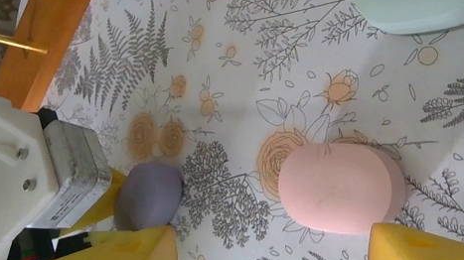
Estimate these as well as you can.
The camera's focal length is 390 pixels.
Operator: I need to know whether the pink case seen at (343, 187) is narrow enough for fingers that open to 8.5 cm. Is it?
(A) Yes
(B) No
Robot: A
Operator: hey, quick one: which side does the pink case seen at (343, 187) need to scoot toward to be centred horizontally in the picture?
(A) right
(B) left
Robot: B
